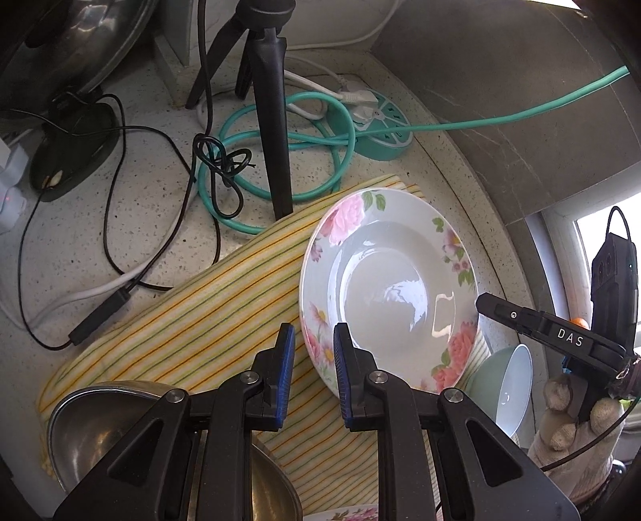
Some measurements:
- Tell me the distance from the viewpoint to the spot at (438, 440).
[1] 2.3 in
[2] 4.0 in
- 1
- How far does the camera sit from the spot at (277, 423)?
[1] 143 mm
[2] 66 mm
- 2
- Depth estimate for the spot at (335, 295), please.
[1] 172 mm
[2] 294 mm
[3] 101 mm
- 1
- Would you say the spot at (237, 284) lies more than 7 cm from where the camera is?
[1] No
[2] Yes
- 2
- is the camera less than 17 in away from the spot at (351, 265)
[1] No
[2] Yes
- 2
